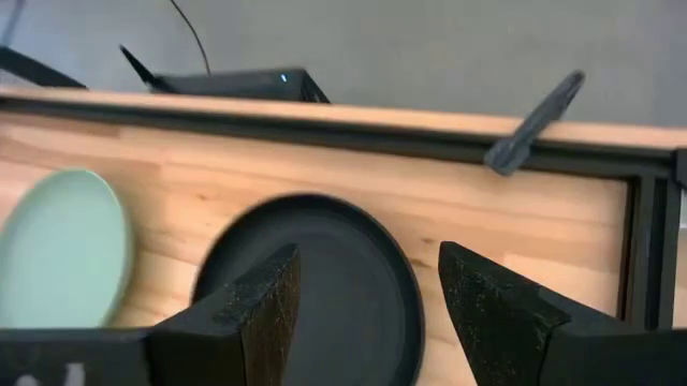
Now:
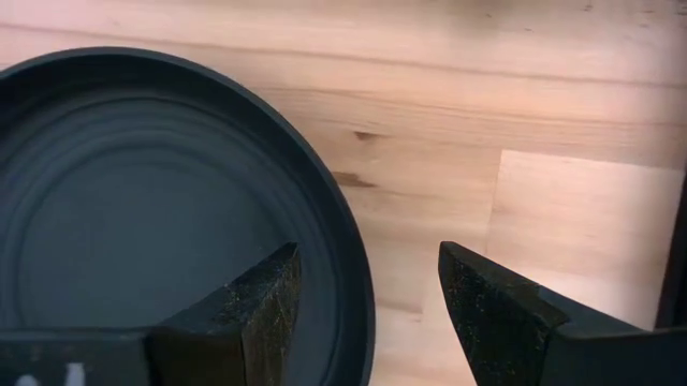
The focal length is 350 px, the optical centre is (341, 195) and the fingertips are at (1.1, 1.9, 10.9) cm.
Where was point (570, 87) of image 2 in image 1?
[544, 221]
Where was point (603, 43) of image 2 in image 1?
[563, 200]
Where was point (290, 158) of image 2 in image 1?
[387, 248]
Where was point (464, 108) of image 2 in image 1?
[484, 229]
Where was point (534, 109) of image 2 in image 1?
[523, 232]
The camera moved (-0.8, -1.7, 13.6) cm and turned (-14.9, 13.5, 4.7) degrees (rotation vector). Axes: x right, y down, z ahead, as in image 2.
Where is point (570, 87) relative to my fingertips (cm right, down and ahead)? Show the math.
In image 1: (544, 221)
Lens distortion: small
Corrected for the turn = (544, 221) rotated by (14.9, -13.5, -4.7) degrees = (446, 118)
Shift in x = 446 - 570 = -124 px
Pixels from centre = 446 - 341 = 105 px
Depth = (focal length * move right - pixels from centre * move ahead) / shift = (350 * (-0.8) - 105 * 13.6) / (-124) = (-280 - 1428) / (-124) = -1708 / (-124) = 13.8 cm
Right of the camera = (x - centre x) * depth / focal length = (570 - 341) * 13.8 / 350 = 9.0 cm
Down from the camera = (y - centre y) * depth / focal length = (87 - 195) * 13.8 / 350 = -4.3 cm
Offset = (right, down, depth) - fingertips = (9.0, -4.3, 13.8) - (1.1, 1.9, 10.9) = (7.9, -6.2, 2.9) cm
Between the fingers? no
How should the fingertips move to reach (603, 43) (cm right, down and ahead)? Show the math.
In image 1: (563, 200)
Lens distortion: small
Corrected for the turn = (563, 200) rotated by (14.9, -13.5, -4.7) degrees = (462, 98)
Shift in x = 462 - 603 = -141 px
Pixels from centre = 462 - 341 = 121 px
Depth = (focal length * move right - pixels from centre * move ahead) / shift = (350 * (-0.8) - 121 * 13.6) / (-141) = (-280 - 1645.6) / (-141) = -1925.6 / (-141) = 13.7 cm
Right of the camera ≈ 10.4 cm
Down from the camera ≈ -6.1 cm
Offset = (right, down, depth) - fingertips = (10.4, -6.1, 13.7) - (1.1, 1.9, 10.9) = (9.3, -8.0, 2.8) cm
Between the fingers? no
